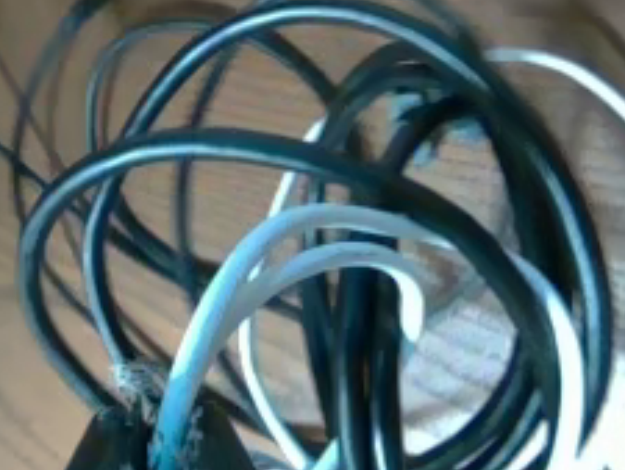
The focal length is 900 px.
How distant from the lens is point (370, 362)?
0.162m

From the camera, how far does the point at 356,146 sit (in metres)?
0.285

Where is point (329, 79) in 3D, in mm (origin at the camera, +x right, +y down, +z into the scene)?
(4, -50, 289)

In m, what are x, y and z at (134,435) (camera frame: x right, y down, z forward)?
(-0.017, 0.019, 0.088)

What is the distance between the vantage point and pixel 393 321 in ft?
0.533

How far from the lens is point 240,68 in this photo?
309 millimetres

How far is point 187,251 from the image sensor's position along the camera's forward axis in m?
0.330

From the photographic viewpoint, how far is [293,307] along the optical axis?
0.306 m

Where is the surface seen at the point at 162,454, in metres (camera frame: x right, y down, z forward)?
(-0.015, 0.021, 0.089)

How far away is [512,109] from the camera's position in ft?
0.785

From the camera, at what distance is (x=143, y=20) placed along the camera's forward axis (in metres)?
0.332

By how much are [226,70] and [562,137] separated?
0.381ft

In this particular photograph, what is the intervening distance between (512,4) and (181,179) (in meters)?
0.132

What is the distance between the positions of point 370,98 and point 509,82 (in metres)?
0.038

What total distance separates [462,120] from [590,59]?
1.37 inches

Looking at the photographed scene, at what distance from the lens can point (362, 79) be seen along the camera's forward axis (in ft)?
0.881
